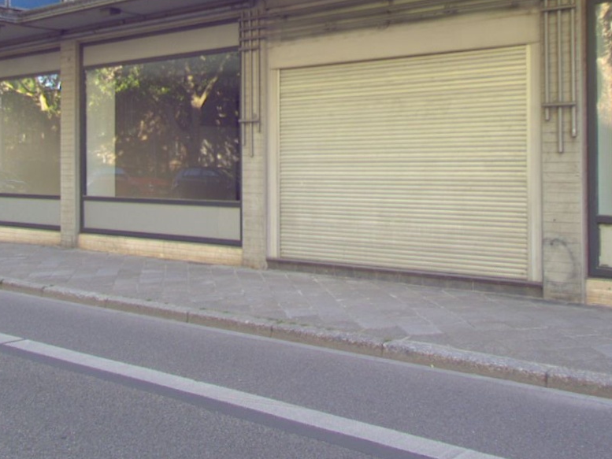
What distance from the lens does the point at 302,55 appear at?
994 cm

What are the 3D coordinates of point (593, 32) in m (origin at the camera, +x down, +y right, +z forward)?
(-1.88, 2.79, 7.88)

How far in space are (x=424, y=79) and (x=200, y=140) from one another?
1254 centimetres

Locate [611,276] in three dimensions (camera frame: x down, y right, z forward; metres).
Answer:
(0.42, 2.94, 8.08)

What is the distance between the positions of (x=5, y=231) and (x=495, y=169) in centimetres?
920

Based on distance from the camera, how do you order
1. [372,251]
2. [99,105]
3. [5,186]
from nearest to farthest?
[372,251] → [99,105] → [5,186]

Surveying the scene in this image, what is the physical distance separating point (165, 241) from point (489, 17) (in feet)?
18.5

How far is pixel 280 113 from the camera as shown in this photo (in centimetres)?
1020

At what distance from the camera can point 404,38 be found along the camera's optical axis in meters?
9.11

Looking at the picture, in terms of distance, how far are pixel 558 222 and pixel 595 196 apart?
415mm

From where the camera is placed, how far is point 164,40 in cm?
1139

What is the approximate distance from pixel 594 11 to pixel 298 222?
165 inches

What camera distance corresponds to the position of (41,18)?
11374 millimetres

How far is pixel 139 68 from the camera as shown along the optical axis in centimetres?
1254

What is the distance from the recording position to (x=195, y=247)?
1122 centimetres

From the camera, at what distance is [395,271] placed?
9347 millimetres

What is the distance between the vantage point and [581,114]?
800cm

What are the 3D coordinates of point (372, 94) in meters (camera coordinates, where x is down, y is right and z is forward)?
(-1.58, 0.79, 9.48)

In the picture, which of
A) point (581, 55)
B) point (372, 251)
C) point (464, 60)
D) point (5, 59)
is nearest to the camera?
point (581, 55)

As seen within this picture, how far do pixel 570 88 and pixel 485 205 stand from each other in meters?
1.49

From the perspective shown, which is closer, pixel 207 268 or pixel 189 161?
pixel 207 268

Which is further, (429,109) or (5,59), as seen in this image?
(5,59)

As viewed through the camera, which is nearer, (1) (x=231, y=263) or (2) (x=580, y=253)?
(2) (x=580, y=253)
